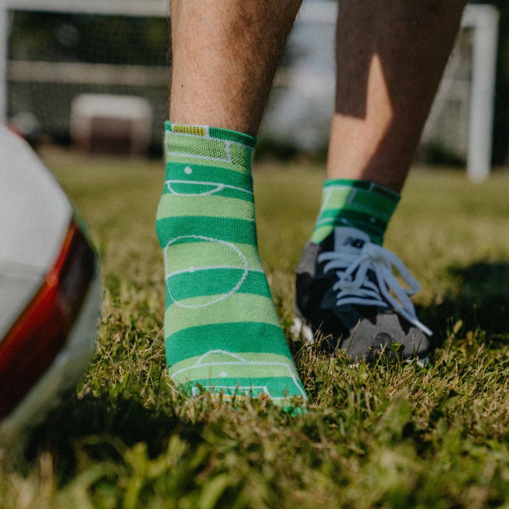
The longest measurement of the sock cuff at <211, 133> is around 82 millimetres.
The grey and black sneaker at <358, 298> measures 120 millimetres across.
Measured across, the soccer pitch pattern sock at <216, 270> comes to 83 millimetres.
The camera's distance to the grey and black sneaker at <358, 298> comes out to 876 millimetres.
